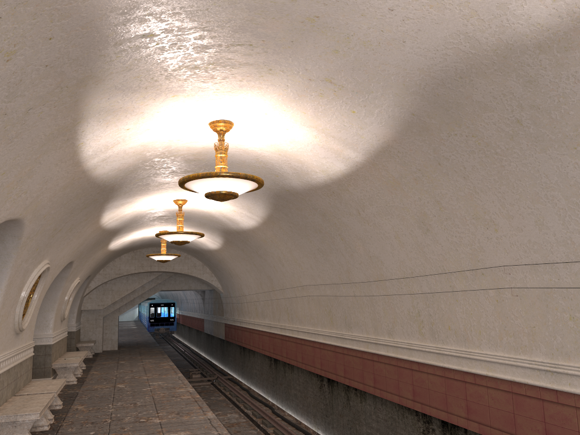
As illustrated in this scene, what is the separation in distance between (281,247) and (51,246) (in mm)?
4770

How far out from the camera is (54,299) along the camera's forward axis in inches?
479

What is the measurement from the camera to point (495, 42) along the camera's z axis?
11.8ft

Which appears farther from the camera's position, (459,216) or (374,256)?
(374,256)

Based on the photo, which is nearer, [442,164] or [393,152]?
[442,164]

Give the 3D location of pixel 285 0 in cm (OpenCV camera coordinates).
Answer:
(-3, -156, 360)

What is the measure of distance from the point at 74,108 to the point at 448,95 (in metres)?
3.18

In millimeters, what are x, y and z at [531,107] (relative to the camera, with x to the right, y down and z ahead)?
(1877, -854, 3912)

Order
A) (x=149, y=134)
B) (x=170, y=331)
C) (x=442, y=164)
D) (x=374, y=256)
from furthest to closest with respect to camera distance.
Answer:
1. (x=170, y=331)
2. (x=374, y=256)
3. (x=149, y=134)
4. (x=442, y=164)

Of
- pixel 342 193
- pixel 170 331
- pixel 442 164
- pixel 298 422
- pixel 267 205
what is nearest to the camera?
pixel 442 164

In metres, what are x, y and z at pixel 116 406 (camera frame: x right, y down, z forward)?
(-3.22, 3.52, 9.34)

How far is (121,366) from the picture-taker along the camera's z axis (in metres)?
15.2

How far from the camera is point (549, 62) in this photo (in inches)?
138

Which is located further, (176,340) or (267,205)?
(176,340)

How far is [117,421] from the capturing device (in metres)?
8.22

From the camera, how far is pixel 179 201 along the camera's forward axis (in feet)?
34.4

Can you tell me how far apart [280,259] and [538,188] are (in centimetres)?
776

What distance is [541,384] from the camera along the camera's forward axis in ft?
16.1

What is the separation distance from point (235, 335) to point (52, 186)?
549 inches

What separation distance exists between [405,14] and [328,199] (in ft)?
13.7

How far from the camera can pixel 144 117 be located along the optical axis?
5310 mm

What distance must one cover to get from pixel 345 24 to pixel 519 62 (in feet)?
4.29

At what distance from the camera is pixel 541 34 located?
3355 mm
